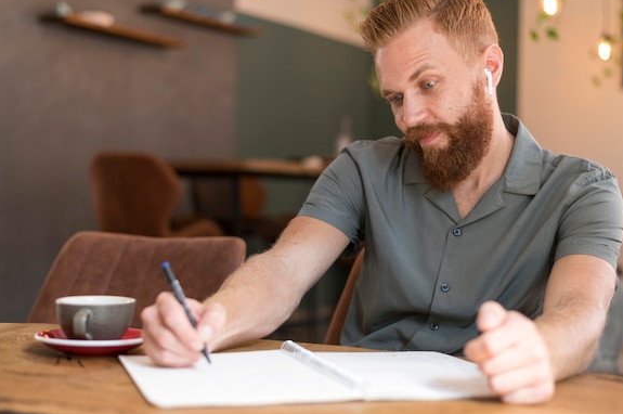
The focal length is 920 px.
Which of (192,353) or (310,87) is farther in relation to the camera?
(310,87)

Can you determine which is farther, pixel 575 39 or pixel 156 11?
pixel 575 39

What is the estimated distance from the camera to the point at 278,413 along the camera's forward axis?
0.93 metres

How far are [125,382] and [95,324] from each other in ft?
0.61

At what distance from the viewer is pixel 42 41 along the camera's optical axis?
479cm

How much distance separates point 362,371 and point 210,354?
237mm

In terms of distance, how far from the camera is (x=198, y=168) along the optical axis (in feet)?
15.7

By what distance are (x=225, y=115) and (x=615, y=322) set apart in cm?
397

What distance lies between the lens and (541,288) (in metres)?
1.62

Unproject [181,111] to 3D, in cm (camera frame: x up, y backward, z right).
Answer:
(61, -584, -83)

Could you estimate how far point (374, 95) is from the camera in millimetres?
7926

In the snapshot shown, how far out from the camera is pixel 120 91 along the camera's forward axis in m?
5.32

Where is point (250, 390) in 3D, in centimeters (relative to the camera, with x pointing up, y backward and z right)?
(-20, -101, -7)

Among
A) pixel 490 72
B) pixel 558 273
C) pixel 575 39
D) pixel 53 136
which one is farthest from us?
pixel 575 39

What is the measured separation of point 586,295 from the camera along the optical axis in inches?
51.2

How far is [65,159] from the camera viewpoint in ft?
16.3

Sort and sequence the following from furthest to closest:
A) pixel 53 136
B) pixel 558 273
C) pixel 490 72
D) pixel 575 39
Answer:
pixel 575 39, pixel 53 136, pixel 490 72, pixel 558 273

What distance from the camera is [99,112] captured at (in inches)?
203

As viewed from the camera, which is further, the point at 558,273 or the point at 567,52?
the point at 567,52

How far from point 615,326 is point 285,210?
439cm

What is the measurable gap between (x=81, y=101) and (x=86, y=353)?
4008 millimetres

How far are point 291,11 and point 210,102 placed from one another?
1.19 metres

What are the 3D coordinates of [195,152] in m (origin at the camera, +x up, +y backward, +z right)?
(0.36, -5.99, -0.76)
